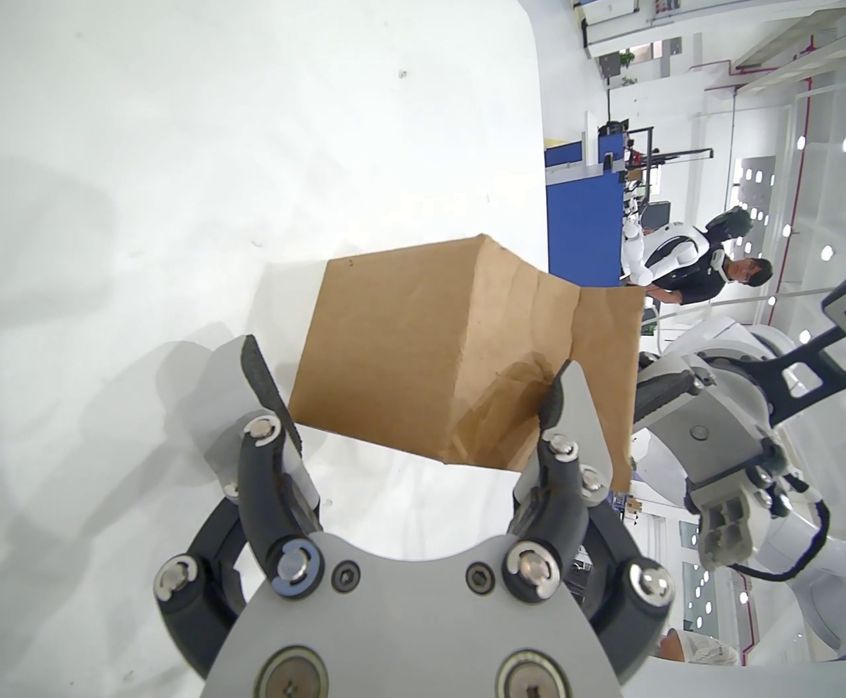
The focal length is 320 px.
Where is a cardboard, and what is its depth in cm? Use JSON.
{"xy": [436, 349], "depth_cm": 10.9}
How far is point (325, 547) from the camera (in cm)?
6.3
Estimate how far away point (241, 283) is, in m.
0.120
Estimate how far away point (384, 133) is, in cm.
18.5
